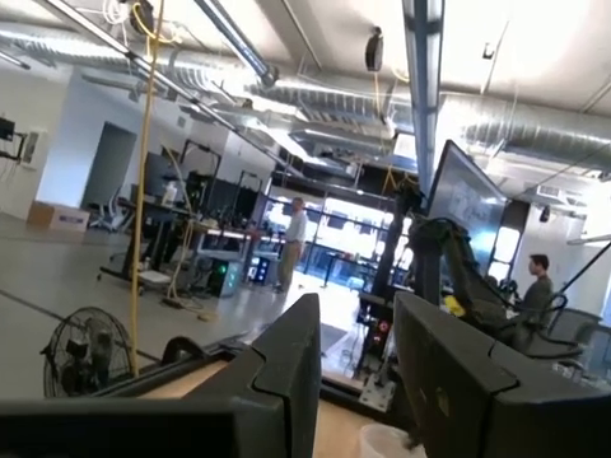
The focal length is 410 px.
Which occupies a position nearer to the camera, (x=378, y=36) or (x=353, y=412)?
(x=353, y=412)

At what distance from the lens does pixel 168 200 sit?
15.065 feet

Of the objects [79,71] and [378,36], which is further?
[79,71]

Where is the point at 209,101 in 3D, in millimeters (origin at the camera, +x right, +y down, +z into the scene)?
(-1264, -1686, 5474)

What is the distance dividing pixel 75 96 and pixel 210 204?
100.76 inches

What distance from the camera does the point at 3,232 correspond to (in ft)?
16.89

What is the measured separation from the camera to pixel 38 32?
16.363ft

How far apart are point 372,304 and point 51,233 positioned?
569.4 cm

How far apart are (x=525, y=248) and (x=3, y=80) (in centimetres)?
712.1

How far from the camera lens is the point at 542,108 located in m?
3.66

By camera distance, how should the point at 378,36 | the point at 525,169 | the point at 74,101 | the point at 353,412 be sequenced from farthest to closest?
1. the point at 74,101
2. the point at 525,169
3. the point at 378,36
4. the point at 353,412

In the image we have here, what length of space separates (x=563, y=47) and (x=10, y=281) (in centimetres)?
490.0

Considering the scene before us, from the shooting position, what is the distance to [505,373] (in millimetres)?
62

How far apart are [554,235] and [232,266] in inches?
158.06

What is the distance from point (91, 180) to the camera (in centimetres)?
600.0

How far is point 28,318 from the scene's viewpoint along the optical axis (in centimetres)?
309.3

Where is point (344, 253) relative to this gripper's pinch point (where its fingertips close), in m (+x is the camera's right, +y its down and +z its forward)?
(0.486, 0.298, 5.167)

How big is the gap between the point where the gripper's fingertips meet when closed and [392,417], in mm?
713

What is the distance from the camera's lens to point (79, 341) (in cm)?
173.3

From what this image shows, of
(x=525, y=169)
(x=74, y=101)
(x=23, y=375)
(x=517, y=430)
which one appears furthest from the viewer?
(x=74, y=101)

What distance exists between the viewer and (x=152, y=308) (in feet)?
13.67

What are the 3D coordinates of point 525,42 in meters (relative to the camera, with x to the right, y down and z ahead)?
(1.650, -1.402, 3.039)

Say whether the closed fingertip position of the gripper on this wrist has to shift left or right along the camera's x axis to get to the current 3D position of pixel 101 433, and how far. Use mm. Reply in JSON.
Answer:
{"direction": "left", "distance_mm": 31}

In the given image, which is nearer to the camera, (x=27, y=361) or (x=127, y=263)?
(x=27, y=361)

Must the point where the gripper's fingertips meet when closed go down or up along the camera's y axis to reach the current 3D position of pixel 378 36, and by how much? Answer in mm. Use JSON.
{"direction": "up", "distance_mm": 1611}

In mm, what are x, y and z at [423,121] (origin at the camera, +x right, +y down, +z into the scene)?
(1069, -975, 3713)

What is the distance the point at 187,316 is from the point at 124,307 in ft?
2.07
